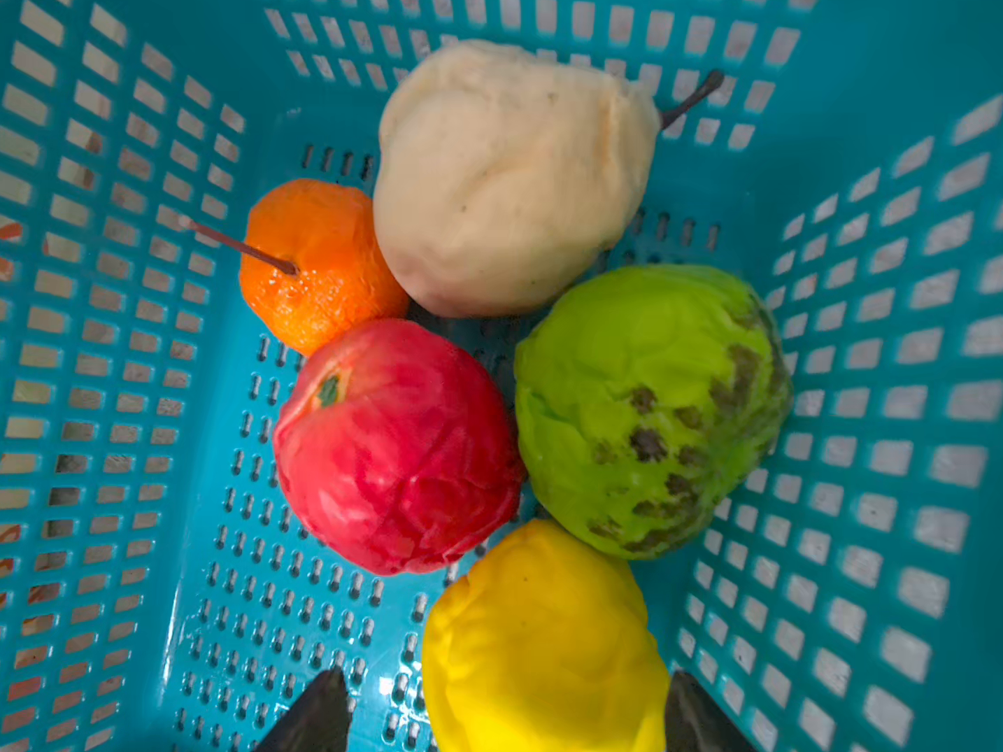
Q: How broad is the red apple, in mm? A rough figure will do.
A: 59 millimetres
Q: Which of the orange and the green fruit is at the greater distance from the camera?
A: the orange
